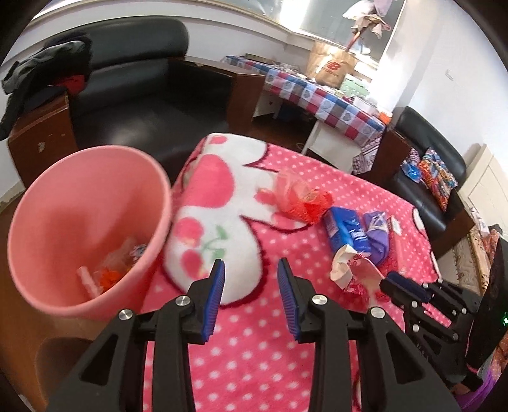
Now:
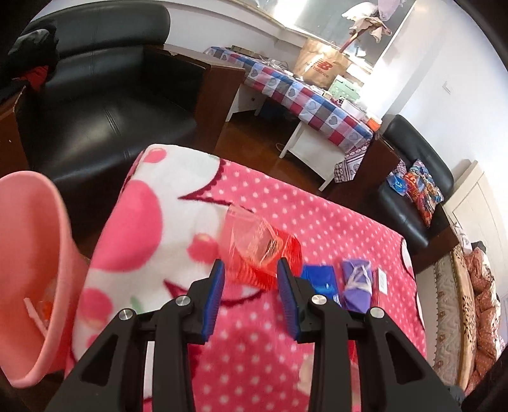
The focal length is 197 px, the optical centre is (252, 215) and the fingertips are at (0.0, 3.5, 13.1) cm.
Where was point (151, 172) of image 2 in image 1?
[219, 149]
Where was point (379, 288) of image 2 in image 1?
[393, 230]
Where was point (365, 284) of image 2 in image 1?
[382, 226]
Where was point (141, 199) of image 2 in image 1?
[216, 164]
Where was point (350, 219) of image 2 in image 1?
[366, 186]
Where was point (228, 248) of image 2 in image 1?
[283, 195]
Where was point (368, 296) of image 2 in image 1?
[385, 234]
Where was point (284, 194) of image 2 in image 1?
[314, 167]
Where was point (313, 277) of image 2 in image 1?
[342, 217]
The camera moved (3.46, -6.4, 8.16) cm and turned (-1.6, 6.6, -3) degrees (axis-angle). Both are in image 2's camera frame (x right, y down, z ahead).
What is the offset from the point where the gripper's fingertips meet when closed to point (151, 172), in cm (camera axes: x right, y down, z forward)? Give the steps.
Same point in image 1: (219, 149)
Lens distortion: too large to triangulate
Depth ≈ 19.2 cm
Right of the camera ≈ -11.1 cm
Down from the camera ≈ -4.8 cm
Offset = (right, down, depth) - fingertips = (-11.1, -4.8, 19.2) - (0.0, 3.5, 13.1) = (-11.1, -8.3, 6.1) cm
If I closed now, would that point be between the fingertips? no
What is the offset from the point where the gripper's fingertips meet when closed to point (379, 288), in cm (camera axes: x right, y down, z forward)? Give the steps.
Same point in image 1: (393, 230)
Lens distortion: too large to triangulate
Depth ≈ 18.9 cm
Right of the camera ≈ 15.3 cm
Down from the camera ≈ 8.9 cm
Offset = (right, down, depth) - fingertips = (15.3, 8.9, 18.9) - (0.0, 3.5, 13.1) = (15.3, 5.4, 5.8) cm
If I closed now, would that point be between the fingertips? no
